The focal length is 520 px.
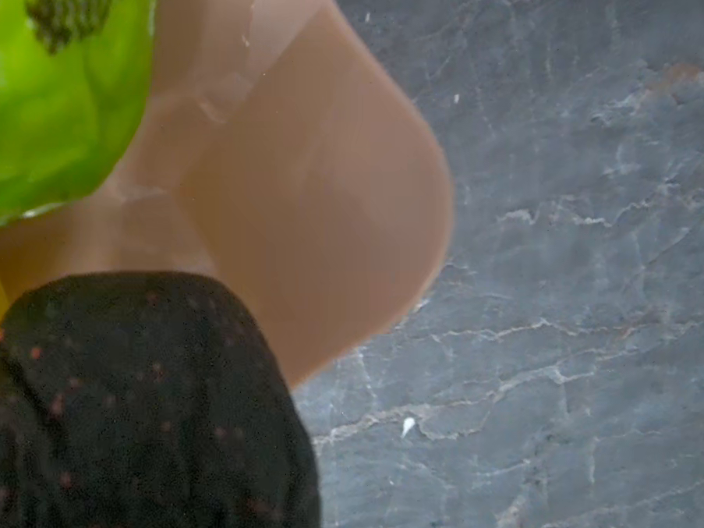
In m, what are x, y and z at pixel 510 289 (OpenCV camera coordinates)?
(0.051, 0.009, 0.219)

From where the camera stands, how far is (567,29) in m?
0.197

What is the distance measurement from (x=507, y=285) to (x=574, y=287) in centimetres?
3.0

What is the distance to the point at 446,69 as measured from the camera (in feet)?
0.586

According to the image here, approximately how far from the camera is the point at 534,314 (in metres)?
0.228

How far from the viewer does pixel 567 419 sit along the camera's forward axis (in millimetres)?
256

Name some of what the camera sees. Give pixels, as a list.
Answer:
- dark brown fruit (135, 445)

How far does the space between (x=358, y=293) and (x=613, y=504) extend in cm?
22.7

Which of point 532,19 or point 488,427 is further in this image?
point 488,427

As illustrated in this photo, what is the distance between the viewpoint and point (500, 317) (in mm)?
220

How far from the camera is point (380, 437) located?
0.210 meters

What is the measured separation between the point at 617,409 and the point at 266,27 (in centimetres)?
22.6

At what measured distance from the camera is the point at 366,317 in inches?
4.45

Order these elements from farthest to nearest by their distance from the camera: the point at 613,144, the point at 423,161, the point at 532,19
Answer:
1. the point at 613,144
2. the point at 532,19
3. the point at 423,161

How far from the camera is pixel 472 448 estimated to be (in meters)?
0.235

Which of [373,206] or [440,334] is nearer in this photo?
[373,206]

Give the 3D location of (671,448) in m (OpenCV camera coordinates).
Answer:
(0.130, 0.076, 0.293)

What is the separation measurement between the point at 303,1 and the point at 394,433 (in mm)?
156
